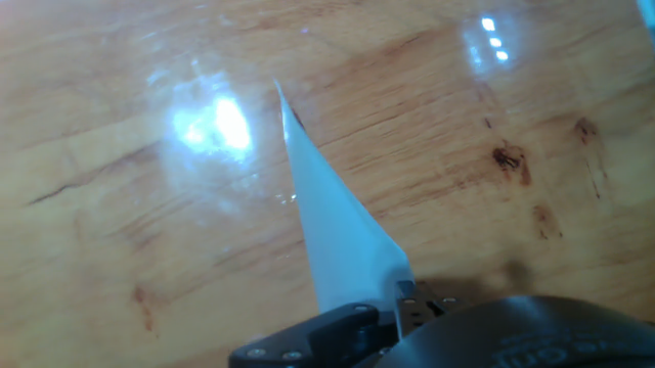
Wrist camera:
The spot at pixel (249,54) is 0.0 centimetres above the tabletop.
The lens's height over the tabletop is 53.0 centimetres.
